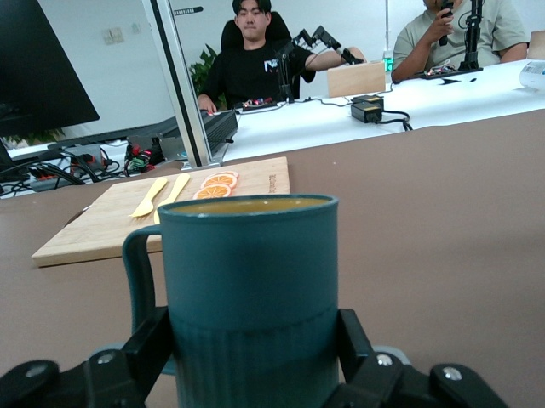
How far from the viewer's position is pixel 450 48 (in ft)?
4.939

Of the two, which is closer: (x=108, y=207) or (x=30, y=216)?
(x=108, y=207)

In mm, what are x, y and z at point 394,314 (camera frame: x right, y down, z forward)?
(92, 82, 252)

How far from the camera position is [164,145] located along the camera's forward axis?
2.539ft

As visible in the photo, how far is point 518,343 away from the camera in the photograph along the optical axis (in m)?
0.213

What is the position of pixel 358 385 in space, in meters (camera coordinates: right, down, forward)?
(0.023, 0.050, 0.092)

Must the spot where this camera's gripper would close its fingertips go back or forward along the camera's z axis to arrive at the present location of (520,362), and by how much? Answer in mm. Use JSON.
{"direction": "forward", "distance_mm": 38}

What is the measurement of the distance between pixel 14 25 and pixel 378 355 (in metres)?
1.045

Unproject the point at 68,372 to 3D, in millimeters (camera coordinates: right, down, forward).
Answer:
(-71, 57, 112)

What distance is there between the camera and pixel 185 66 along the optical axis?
1.889 feet

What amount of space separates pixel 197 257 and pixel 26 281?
391 mm

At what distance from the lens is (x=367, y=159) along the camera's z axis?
21.76 inches

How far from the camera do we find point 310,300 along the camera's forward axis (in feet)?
0.388

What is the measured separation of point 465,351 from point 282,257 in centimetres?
17.8

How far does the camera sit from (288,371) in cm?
11.7

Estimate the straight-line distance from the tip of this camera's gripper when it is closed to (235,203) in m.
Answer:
0.066

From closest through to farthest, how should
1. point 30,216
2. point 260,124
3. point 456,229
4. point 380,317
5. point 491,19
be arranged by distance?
point 380,317 → point 456,229 → point 30,216 → point 260,124 → point 491,19

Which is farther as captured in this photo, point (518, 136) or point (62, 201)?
point (62, 201)

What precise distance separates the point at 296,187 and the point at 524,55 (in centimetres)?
160.1

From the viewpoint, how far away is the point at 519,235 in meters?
0.312

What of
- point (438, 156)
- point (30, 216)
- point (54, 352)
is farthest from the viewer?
point (30, 216)

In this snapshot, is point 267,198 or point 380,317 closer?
point 267,198

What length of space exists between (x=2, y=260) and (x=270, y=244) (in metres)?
0.509

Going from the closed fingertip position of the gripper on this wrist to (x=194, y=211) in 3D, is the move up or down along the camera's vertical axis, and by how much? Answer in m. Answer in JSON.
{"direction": "up", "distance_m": 0.061}

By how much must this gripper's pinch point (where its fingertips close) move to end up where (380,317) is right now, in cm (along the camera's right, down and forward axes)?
(9.1, 2.2, 8.7)

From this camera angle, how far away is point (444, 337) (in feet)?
0.742

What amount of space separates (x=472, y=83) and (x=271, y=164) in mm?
805
